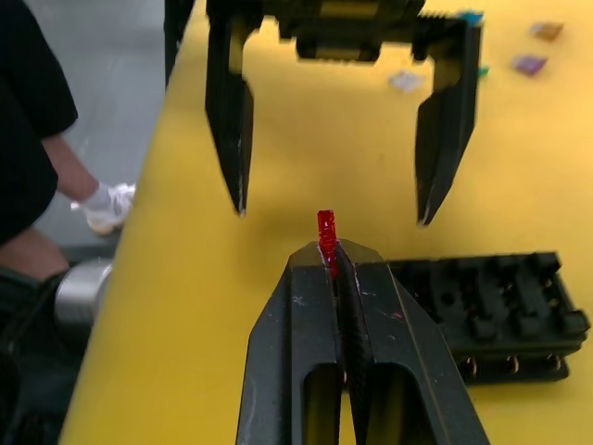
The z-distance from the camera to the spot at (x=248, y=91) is 15 cm.
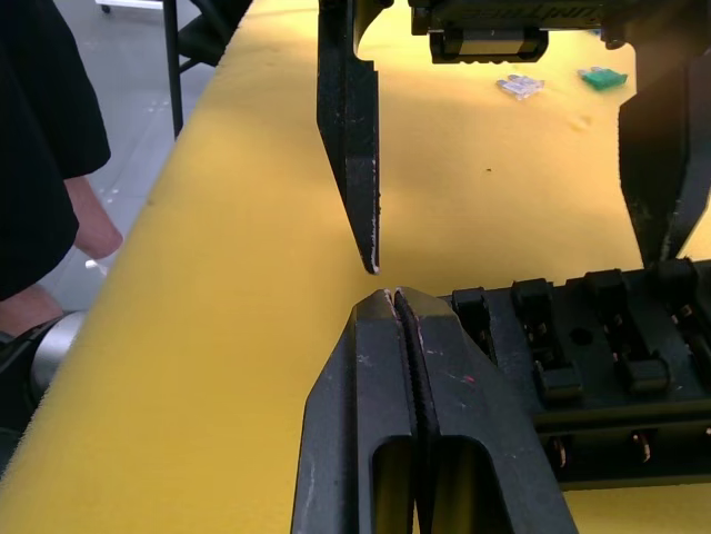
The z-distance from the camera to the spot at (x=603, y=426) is 10 cm.
